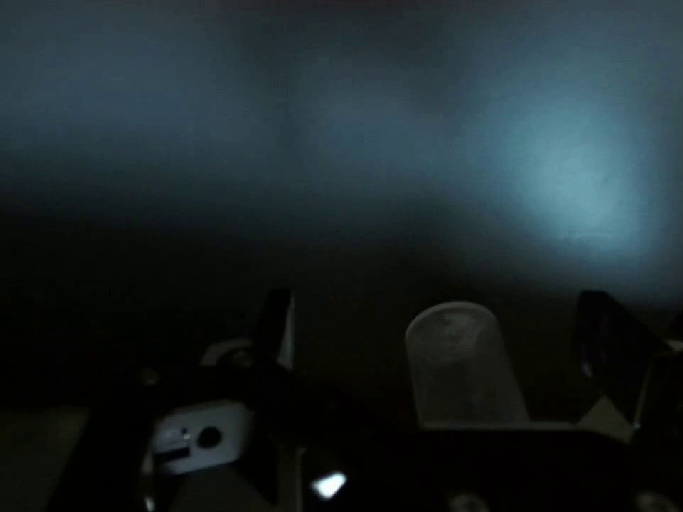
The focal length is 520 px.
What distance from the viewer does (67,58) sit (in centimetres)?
15.0

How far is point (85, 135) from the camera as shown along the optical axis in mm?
167

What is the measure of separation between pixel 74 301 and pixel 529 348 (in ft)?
0.673

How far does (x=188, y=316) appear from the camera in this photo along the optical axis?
22.6 cm

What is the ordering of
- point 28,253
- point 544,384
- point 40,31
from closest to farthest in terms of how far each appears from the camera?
1. point 40,31
2. point 28,253
3. point 544,384

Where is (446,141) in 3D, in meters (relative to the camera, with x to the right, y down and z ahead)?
(0.035, -0.038, 0.173)

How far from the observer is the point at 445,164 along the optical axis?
0.587 ft

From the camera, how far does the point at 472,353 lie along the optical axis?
0.222 meters

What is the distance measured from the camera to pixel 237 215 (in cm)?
19.1

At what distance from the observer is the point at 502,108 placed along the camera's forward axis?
166 mm

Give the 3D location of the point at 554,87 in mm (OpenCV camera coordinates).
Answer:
(66, -52, 162)

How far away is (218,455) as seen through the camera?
0.378 ft

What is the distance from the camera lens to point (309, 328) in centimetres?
23.4

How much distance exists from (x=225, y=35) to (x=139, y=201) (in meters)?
0.070

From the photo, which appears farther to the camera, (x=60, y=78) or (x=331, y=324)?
(x=331, y=324)

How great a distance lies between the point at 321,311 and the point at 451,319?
2.20 inches

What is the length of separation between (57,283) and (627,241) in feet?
0.748

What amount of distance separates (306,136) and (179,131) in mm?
41

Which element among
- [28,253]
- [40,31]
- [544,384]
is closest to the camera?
[40,31]

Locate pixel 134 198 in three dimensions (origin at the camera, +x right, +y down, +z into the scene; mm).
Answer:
(-74, -20, 185)

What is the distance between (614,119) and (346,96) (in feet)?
0.287

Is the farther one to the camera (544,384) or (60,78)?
(544,384)

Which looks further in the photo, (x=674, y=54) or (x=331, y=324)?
(x=331, y=324)
